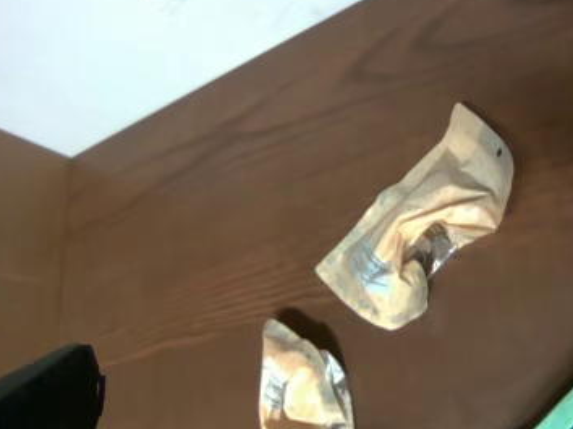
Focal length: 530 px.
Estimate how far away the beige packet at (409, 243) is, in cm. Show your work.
True size ≈ 20.6 cm
Edges: (353, 309), (500, 139)
Size in pixels = √((500 − 353)² + (309 − 139)²) = 225 px
Depth = focal length × true size / size in pixels = 530 × 20.6 / 225 = 48.5 cm
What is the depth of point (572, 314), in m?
0.427
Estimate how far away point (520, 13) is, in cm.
53.7
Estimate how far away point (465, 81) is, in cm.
54.3
